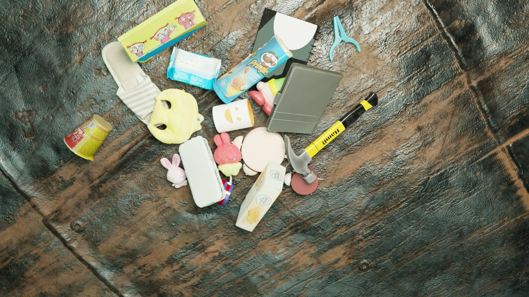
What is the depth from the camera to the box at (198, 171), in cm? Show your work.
Edge pixels: (191, 138), (212, 204)
Real size across the view ≈ 20.8 cm
Size in the image = √((212 - 191)² + (204 - 138)²) = 69 px
Focal length ≈ 380 px
Depth = focal length · real size / size in the image = 380 · 20.8 / 69 = 114.6 cm
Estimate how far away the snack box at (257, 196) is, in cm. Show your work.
Edge pixels: (282, 165), (240, 228)
Real size across the view ≈ 22.5 cm
Size in the image = √((282 - 240)² + (228 - 165)²) = 76 px
Depth = focal length · real size / size in the image = 380 · 22.5 / 76 = 112.5 cm
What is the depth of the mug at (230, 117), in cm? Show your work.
Edge pixels: (213, 120), (253, 112)
Real size across the view ≈ 11.8 cm
Size in the image = √((253 - 213)² + (120 - 112)²) = 41 px
Depth = focal length · real size / size in the image = 380 · 11.8 / 41 = 109.4 cm
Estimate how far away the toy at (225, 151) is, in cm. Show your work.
Edge pixels: (226, 132), (228, 176)
Real size across the view ≈ 13.1 cm
Size in the image = √((228 - 226)² + (176 - 132)²) = 44 px
Depth = focal length · real size / size in the image = 380 · 13.1 / 44 = 113.1 cm
